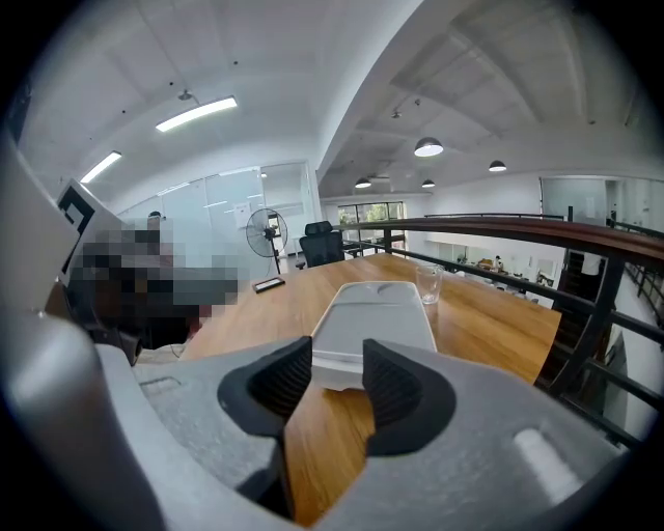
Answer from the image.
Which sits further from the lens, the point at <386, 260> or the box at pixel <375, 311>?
The point at <386, 260>.
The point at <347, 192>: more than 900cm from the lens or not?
Nope.
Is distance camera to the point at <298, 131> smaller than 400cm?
Yep.
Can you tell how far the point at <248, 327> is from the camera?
44.9cm.
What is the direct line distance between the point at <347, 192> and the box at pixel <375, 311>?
561.8cm.
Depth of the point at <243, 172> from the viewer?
260.4cm.
